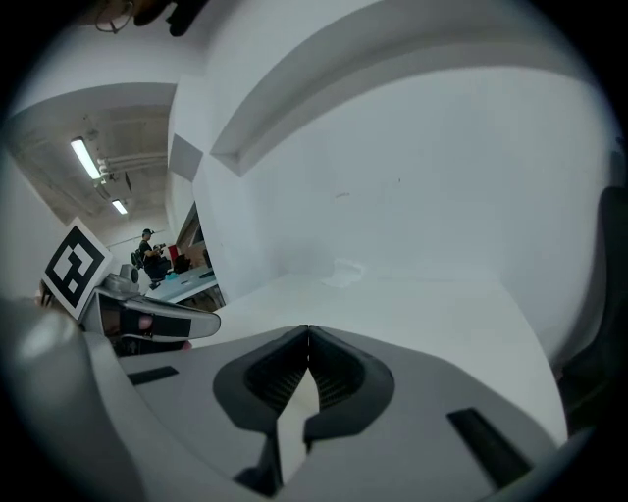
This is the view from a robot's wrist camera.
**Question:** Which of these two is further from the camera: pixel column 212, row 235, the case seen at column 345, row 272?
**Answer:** Pixel column 212, row 235, I'd say.

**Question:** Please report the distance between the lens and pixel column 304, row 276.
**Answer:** 62.8 centimeters.

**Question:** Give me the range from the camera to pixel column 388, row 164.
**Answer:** That's 33.7 centimeters.

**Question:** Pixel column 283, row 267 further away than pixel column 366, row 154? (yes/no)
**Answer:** Yes

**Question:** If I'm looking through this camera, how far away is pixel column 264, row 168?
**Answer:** I'd estimate 61.1 centimeters.

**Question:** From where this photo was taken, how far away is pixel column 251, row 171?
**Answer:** 67.2 centimeters or so.

